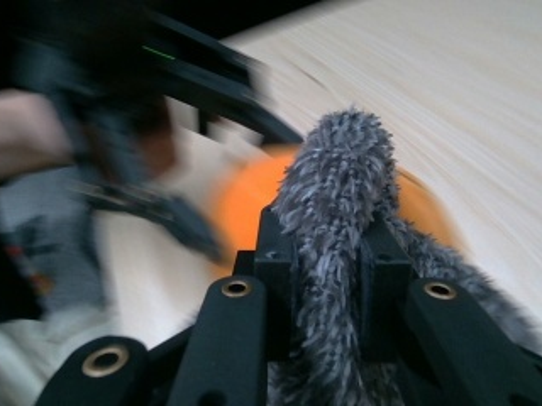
Query: How far from the surface at (x=165, y=369) is the surface at (x=19, y=334)?
Result: 0.424 m.
Query: What's the distance to the surface at (x=165, y=369) from the camera position?
Result: 0.064 m.
Query: distance from camera to the surface at (x=19, y=334)?
Result: 0.392 m.
